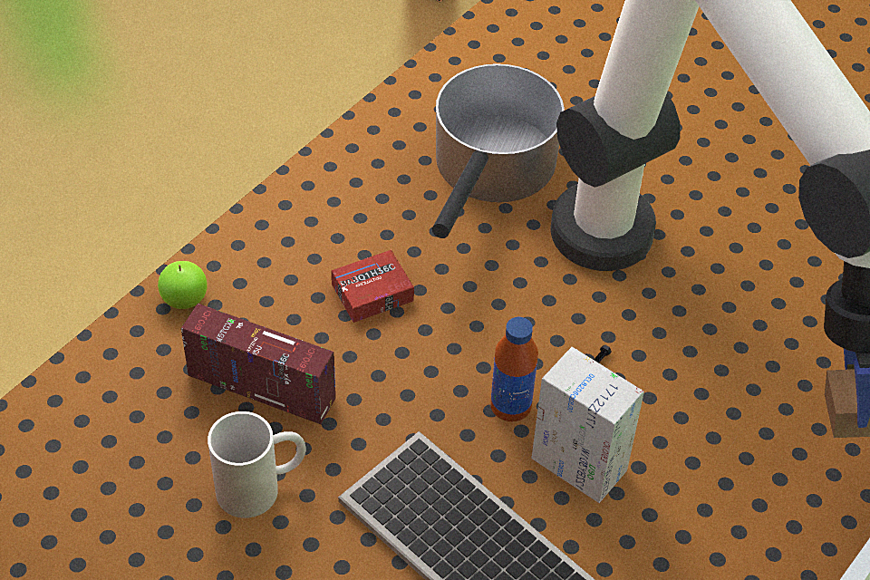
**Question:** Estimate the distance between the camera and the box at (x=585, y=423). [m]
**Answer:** 1.76 m.

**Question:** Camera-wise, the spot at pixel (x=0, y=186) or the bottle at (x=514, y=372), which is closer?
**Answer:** The bottle at (x=514, y=372).

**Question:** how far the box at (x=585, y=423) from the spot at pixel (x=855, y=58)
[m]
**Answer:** 0.88 m.

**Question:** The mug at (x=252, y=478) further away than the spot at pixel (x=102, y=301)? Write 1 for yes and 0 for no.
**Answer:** 0

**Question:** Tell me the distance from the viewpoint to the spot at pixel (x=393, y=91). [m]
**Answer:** 2.27 m.

